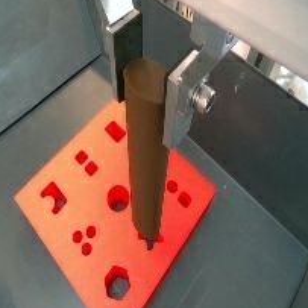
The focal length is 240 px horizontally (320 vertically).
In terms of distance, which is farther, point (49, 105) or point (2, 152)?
point (49, 105)

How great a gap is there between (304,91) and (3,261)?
0.570m

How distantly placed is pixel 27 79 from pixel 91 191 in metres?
0.262

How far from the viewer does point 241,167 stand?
0.438 metres

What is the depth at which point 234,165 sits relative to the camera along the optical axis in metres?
0.448

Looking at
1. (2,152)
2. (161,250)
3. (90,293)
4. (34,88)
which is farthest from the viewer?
(34,88)

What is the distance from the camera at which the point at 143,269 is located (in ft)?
1.061

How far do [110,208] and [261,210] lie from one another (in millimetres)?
269

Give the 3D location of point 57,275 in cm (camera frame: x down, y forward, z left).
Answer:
(14.2, 35.5, 15.1)

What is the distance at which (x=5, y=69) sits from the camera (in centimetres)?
46.0

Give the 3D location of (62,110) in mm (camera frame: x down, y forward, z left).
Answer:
(-71, 495, 195)

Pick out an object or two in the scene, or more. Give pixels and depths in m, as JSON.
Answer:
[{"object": "red block", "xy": [84, 193], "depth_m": 0.365}]

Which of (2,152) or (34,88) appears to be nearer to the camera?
(2,152)

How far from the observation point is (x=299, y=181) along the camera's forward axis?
383 mm

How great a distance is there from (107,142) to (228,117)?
216 mm

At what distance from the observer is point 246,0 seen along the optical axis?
6.6 cm

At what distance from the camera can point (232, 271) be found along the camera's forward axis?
0.383 metres

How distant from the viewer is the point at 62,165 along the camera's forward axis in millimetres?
383
